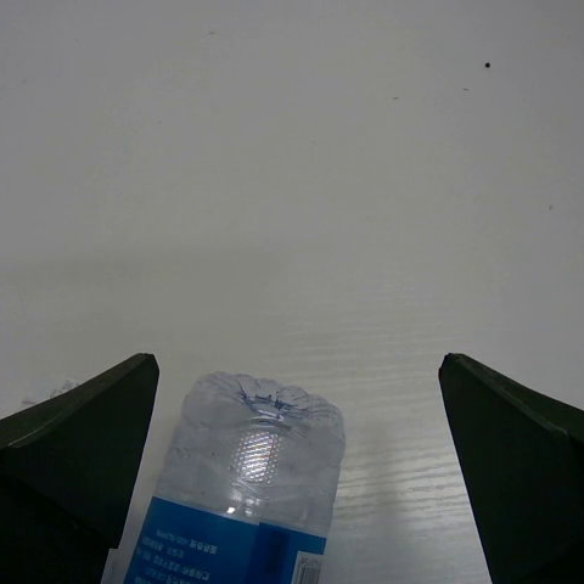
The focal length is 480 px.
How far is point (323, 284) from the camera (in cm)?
24.0
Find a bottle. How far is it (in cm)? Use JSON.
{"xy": [240, 514], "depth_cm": 14.3}
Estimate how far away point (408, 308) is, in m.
0.23
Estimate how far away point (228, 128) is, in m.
0.28
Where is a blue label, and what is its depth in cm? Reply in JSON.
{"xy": [189, 546], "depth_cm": 13.7}
